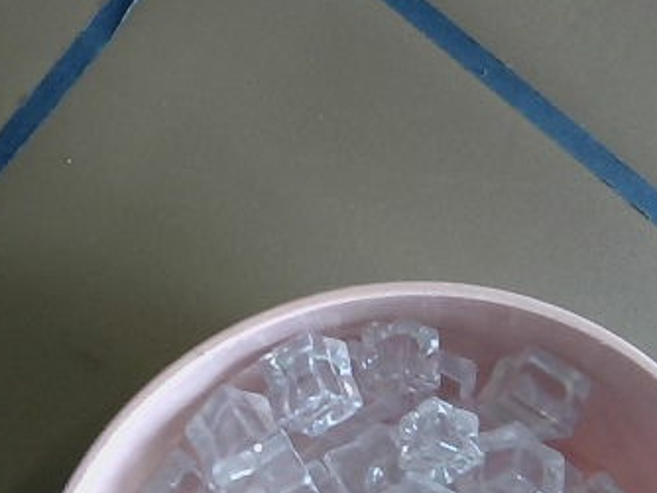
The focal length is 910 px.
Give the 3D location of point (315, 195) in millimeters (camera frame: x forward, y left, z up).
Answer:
(331, 5, 18)

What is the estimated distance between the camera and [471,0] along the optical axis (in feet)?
1.115

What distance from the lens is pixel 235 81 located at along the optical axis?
12.98 inches

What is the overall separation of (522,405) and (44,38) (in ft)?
0.677

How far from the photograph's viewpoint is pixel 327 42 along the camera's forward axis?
334 mm

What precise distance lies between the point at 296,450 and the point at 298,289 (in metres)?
0.075

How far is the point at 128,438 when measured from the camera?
9.60 inches

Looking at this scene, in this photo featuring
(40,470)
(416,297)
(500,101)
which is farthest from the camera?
(500,101)

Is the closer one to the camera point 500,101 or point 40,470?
point 40,470

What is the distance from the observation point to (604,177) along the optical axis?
343 mm

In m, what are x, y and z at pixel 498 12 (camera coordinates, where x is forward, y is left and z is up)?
(0.341, -0.061, 0.084)

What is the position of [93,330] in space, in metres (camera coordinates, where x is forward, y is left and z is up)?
(0.321, 0.085, -0.030)

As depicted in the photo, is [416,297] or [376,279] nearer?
[416,297]

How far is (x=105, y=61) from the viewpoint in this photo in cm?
32.5

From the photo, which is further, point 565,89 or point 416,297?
point 565,89

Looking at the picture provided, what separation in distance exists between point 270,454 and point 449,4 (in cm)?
17.6

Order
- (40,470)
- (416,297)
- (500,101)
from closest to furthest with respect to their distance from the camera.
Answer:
(416,297) → (40,470) → (500,101)

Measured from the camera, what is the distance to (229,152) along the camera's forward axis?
0.329 metres

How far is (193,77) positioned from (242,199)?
47mm

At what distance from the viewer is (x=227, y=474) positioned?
10.47 inches

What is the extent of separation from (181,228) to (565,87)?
0.149 m

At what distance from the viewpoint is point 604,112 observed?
1.128ft
